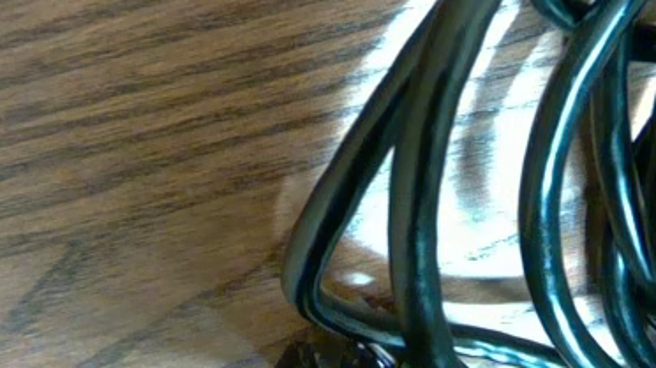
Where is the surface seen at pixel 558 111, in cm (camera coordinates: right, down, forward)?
(3.1, -1.0, 7.5)

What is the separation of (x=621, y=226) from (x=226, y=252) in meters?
0.059

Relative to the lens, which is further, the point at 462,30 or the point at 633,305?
the point at 633,305

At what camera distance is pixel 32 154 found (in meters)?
0.081

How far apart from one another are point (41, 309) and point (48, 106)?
0.034 metres

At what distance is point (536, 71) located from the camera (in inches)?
3.18

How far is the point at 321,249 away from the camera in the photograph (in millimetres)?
87

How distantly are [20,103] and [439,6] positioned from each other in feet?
0.188

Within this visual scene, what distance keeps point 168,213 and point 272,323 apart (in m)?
0.026

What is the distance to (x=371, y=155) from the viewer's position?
81 mm

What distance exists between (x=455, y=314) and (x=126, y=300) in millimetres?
54

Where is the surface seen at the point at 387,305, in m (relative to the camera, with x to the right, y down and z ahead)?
(0.010, 0.020, 0.095)

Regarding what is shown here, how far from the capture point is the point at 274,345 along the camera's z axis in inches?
3.85

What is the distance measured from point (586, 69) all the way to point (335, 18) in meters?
0.033

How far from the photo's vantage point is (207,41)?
2.99 inches

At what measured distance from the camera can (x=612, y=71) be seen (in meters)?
0.076

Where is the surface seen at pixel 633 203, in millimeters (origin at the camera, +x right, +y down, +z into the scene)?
(44, 3, 82)

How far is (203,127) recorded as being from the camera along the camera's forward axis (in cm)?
8.1

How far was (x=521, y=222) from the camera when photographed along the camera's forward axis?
3.26 inches
